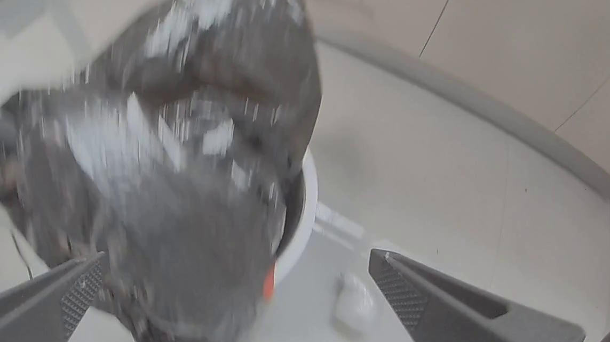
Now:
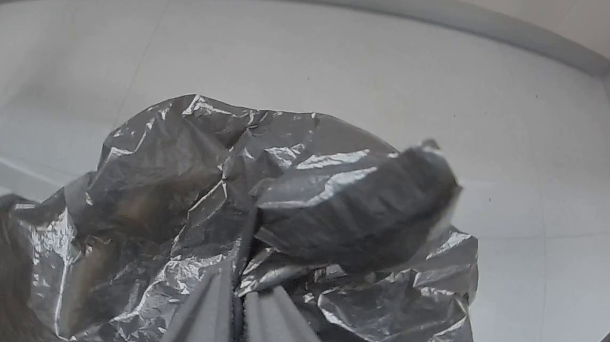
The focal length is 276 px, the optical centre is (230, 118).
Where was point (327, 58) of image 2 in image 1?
[343, 96]
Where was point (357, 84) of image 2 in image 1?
[358, 121]
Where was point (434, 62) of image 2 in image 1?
[433, 128]
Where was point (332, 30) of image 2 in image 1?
[357, 78]
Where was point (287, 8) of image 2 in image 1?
[330, 51]
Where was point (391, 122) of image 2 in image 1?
[372, 156]
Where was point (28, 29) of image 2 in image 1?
[136, 3]
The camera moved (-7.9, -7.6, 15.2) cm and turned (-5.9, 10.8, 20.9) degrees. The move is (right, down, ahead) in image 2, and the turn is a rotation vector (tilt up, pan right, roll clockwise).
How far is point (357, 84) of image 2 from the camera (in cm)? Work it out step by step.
Match in image 1: (358, 121)
Lens distortion: too large to triangulate
Depth by eye: about 46.4 cm
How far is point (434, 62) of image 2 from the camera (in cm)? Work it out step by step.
Match in image 1: (433, 128)
Lens distortion: too large to triangulate
Depth by eye: about 47.3 cm
